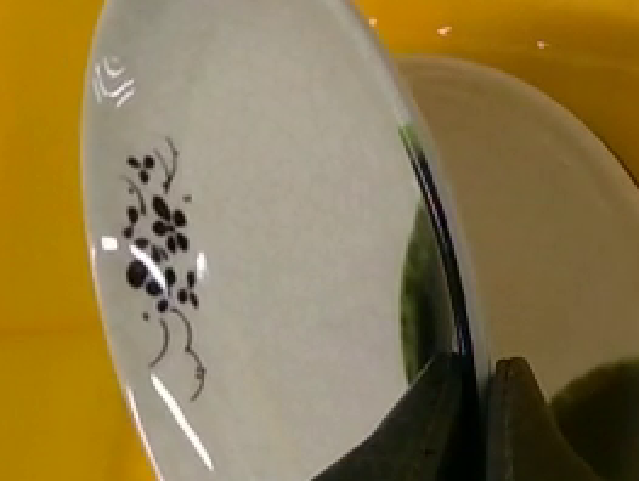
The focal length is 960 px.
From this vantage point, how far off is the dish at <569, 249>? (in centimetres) 19.3 cm
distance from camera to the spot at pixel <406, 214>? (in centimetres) 15.2 cm
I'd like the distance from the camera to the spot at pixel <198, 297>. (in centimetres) 21.7 cm
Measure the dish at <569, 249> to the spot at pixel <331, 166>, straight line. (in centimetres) 5.8 cm
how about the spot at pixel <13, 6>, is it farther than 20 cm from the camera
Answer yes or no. yes
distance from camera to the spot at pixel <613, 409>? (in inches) 7.4 in
